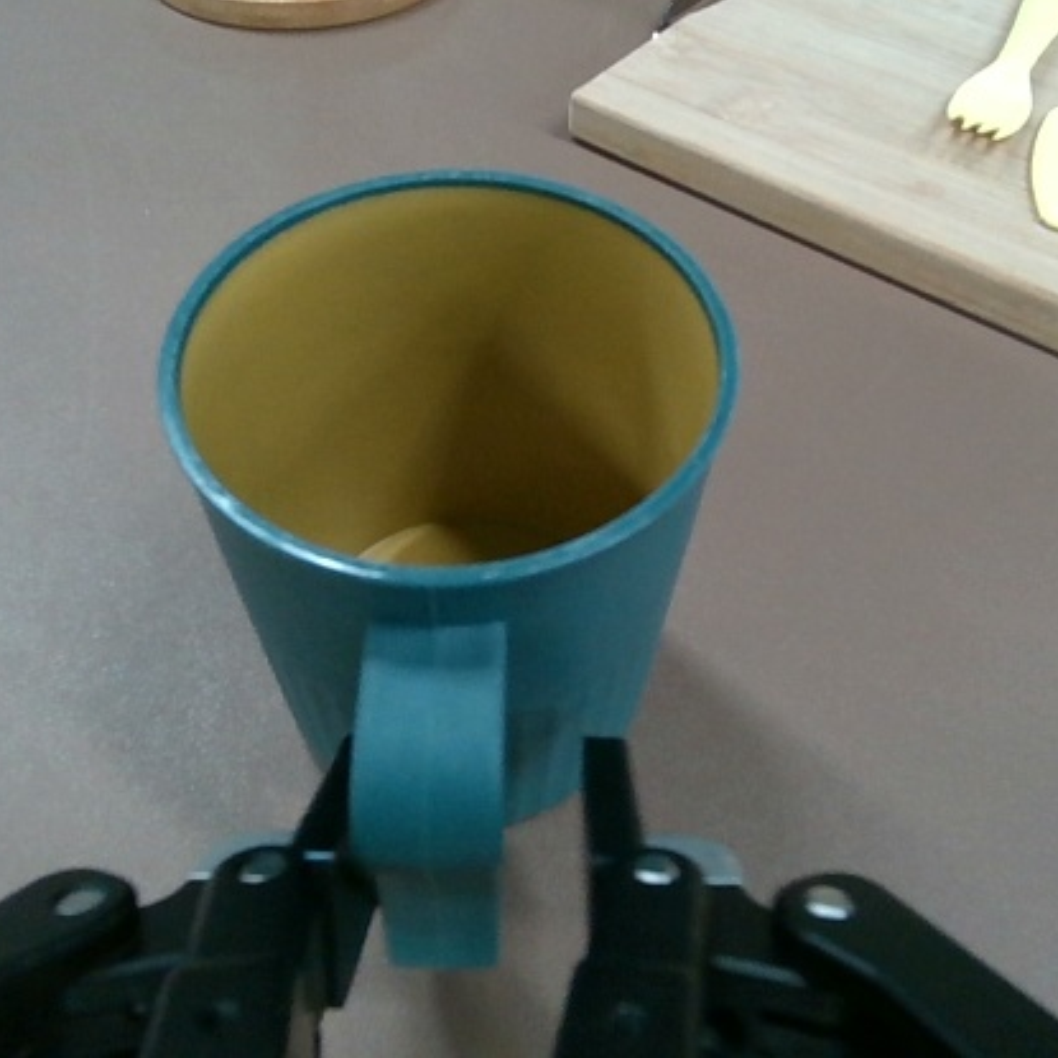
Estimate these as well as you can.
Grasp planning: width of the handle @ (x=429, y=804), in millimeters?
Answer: Looks like 18 mm.
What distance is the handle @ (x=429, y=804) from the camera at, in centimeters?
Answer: Around 11.4 cm.
